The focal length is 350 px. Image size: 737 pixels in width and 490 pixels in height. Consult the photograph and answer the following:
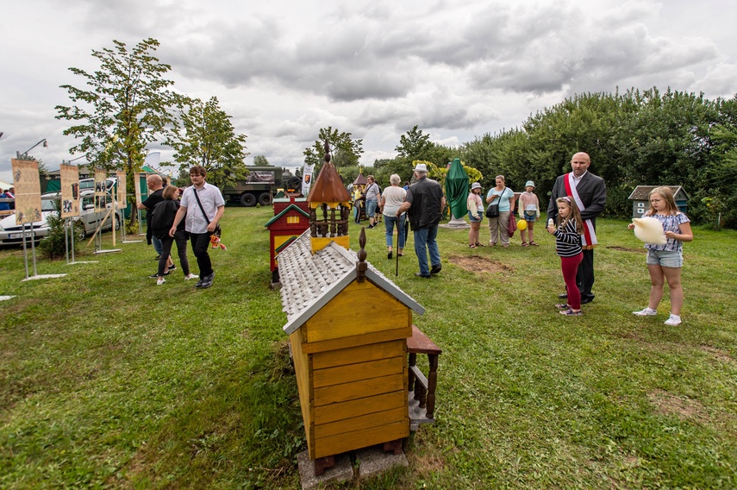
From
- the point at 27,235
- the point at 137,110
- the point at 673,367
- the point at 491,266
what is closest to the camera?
the point at 673,367

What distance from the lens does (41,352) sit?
3.62m

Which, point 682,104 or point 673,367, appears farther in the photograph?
point 682,104

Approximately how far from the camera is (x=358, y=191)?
1450 cm

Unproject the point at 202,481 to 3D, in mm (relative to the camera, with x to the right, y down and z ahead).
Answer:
(-1010, 1436, 2127)

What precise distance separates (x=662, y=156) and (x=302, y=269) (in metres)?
15.7

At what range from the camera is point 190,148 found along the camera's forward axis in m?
17.5

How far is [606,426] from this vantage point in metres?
2.52

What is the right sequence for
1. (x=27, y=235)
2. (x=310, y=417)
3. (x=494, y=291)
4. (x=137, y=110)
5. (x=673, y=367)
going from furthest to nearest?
(x=137, y=110) > (x=27, y=235) > (x=494, y=291) > (x=673, y=367) > (x=310, y=417)

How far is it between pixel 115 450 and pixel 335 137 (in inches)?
1733

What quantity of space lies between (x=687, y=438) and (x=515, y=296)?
2.92m

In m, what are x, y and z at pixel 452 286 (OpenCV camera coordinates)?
(1.37, 0.68, 5.68)

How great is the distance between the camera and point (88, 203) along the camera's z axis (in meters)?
11.9

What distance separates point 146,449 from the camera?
2371mm

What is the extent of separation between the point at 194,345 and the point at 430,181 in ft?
14.0

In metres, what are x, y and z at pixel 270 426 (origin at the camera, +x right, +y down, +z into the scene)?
(-0.73, 1.34, 2.60)

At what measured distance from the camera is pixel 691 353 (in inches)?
135

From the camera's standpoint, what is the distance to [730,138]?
36.3 ft

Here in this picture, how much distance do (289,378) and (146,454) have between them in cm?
118

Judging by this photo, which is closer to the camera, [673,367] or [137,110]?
[673,367]

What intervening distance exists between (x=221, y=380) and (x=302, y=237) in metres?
1.74

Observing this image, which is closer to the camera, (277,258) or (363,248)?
(363,248)

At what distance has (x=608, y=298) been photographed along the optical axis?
5047 millimetres
